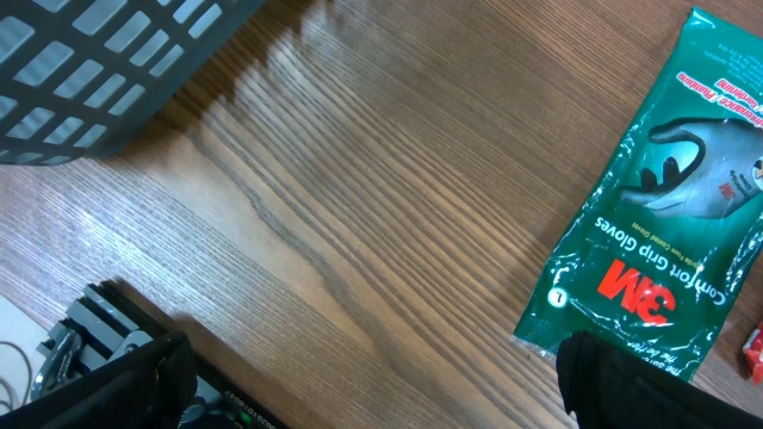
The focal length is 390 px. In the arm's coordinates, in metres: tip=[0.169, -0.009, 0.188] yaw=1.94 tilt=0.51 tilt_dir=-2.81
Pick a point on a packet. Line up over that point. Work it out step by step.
Packet: pixel (658, 248)
Spot straight below the gripper: (376, 273)
Error right in the image ≈ 0.211 m
Error up in the image ≈ 0.020 m
Image right, in the arm's axes = (cos(yaw), sin(yaw)) = (cos(1.94), sin(1.94)) = (-0.361, 0.933)
Image up, in the arm's axes = (-sin(yaw), cos(yaw)) = (-0.933, -0.361)
Move = error right · image right + error up · image up = 0.211 · (-0.361, 0.933) + 0.020 · (-0.933, -0.361) = (-0.095, 0.190) m
Goal = tip + move = (0.169, -0.009) + (-0.095, 0.190) = (0.074, 0.181) m
Distance to move = √((-0.095)² + 0.190²) = 0.212 m
Already lined up (within 0.02 m)? 0.212 ≥ 0.02, so no
